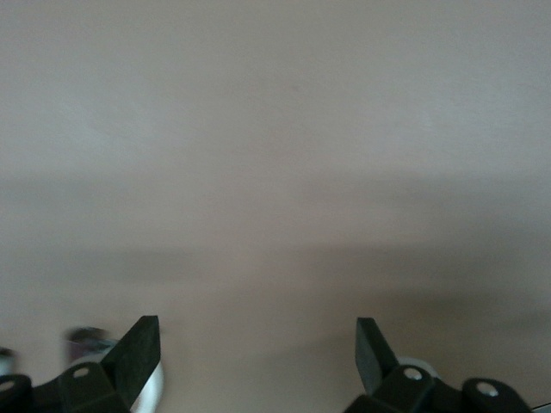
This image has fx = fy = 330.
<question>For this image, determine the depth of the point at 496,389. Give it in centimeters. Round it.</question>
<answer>9</answer>
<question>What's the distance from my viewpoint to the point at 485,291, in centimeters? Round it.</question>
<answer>39</answer>
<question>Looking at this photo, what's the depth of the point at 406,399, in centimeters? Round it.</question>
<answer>9</answer>
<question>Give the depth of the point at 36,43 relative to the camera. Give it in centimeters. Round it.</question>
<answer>32</answer>
